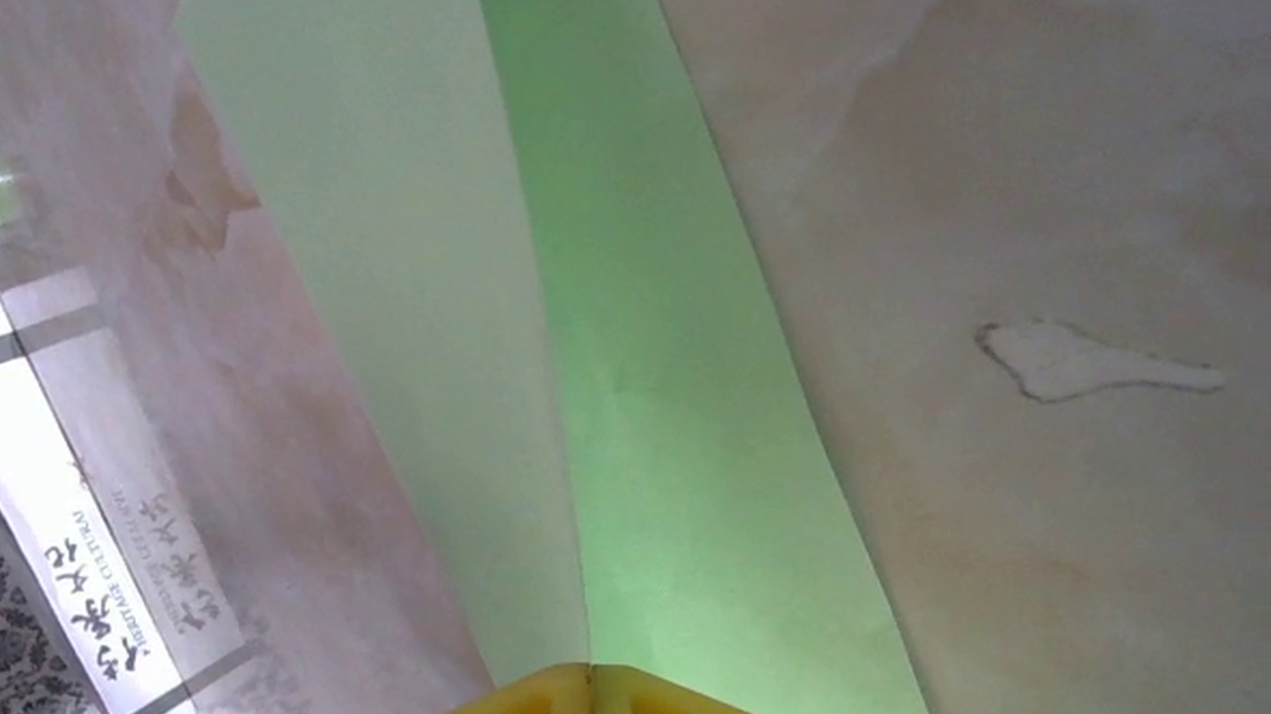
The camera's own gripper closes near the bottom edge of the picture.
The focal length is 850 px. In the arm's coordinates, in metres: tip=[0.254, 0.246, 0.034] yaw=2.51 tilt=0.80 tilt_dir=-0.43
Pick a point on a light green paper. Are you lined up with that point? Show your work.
Light green paper: at (332, 16)
Where the gripper would land if it went straight down: (727, 588)
Gap right in the image ~ -0.072 m
Gap up in the image ~ 0.059 m
Image right, in the arm's axes = (cos(yaw), sin(yaw)) = (cos(2.51), sin(2.51)) = (-0.807, 0.590)
Image up, in the arm's axes = (-sin(yaw), cos(yaw)) = (-0.590, -0.807)
Move = gap right * image right + gap up * image up = -0.072 * (-0.807, 0.590) + 0.059 * (-0.590, -0.807) = (0.023, -0.090) m
Goal = tip + move = (0.254, 0.246) + (0.023, -0.090) = (0.277, 0.156) m
Distance to move = sqrt(0.023**2 + (-0.090)**2) = 0.093 m
Lined up (within 0.02 m)? 0.093 >= 0.02, so no
